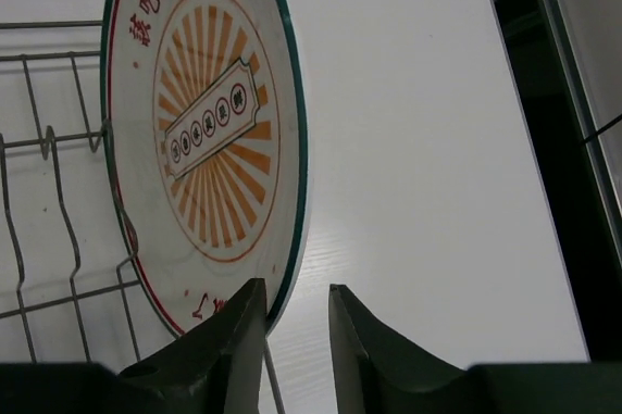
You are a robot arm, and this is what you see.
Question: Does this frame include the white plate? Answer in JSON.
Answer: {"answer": true}

